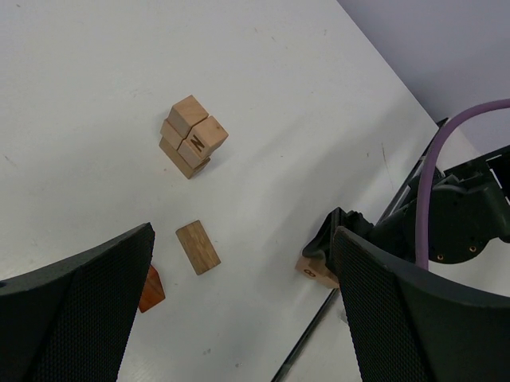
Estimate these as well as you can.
- To pick up the small tan block @ (x=186, y=113), how wide is it across?
- 3.8 cm
- Estimate the camera's range to the small tan block @ (x=186, y=113).
- 33.5 cm
